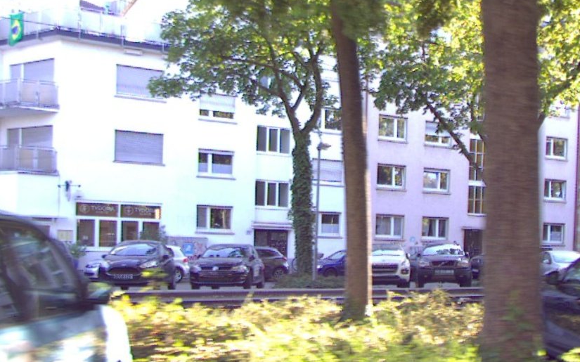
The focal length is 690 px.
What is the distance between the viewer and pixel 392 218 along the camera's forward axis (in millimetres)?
40528

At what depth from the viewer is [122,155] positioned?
110 feet

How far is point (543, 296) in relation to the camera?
3.29 meters

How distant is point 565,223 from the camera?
151 ft

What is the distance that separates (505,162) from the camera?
330 centimetres

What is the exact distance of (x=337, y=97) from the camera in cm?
911

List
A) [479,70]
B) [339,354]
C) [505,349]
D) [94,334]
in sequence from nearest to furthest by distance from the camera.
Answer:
[505,349] < [479,70] < [94,334] < [339,354]

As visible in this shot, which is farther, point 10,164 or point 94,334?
point 10,164

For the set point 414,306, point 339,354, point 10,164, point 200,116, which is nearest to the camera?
point 339,354

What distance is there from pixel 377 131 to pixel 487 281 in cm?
3734

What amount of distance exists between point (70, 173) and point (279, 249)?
11.4 metres

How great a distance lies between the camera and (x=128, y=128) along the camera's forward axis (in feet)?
111

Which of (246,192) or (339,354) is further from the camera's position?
(246,192)

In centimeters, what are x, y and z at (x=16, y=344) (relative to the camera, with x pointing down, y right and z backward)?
(70, -121, -304)

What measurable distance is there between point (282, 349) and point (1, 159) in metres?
32.0

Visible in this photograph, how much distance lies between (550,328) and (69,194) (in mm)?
28319

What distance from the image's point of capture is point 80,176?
107 feet

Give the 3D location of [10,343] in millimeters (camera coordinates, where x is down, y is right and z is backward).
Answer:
(667, -1195, -2936)

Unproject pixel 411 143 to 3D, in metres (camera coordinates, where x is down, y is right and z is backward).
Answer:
(-2.11, 7.17, -40.89)

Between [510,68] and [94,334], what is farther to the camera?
[94,334]

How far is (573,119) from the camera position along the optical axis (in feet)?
154

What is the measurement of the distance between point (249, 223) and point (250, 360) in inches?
1196

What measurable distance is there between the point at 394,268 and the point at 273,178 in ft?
52.0
